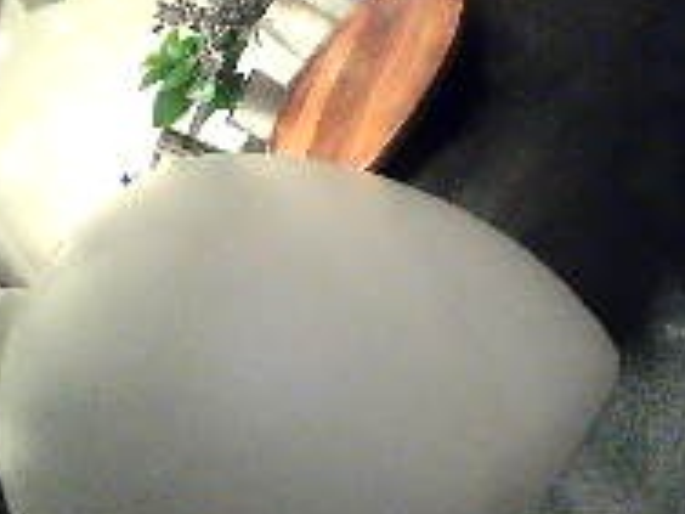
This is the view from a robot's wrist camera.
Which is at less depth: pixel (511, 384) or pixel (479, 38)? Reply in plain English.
Closer: pixel (511, 384)
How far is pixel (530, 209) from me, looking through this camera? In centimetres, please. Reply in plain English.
About 10.6 cm.
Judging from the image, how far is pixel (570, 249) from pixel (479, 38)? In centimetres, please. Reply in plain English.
Close to 16.8 cm.
